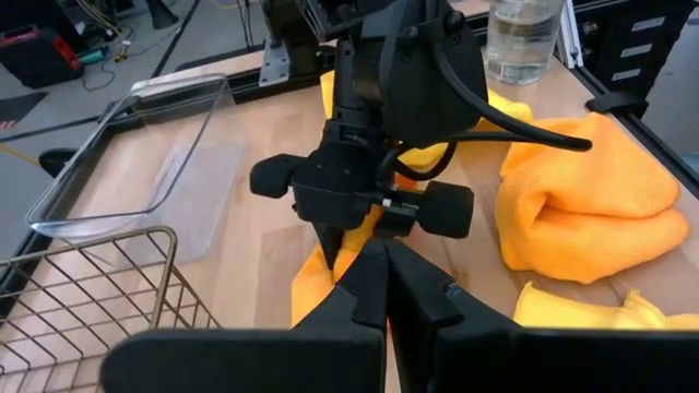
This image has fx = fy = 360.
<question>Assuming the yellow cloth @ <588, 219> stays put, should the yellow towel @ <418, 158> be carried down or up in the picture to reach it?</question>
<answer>down</answer>
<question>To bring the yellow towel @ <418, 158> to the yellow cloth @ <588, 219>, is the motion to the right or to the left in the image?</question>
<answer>right</answer>
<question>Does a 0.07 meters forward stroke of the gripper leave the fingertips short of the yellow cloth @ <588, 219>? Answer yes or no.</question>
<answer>yes</answer>
